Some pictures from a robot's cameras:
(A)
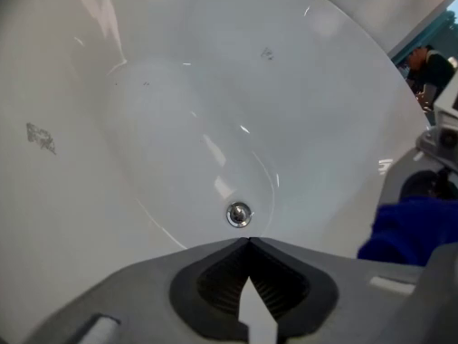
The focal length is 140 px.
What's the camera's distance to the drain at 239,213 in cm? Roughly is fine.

Estimated at 35 cm.

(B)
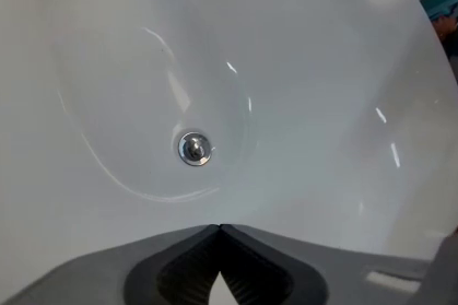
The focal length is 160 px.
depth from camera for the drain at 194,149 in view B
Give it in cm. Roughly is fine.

Approximately 32 cm.

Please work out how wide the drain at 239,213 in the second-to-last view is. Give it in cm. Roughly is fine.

Just about 6 cm.

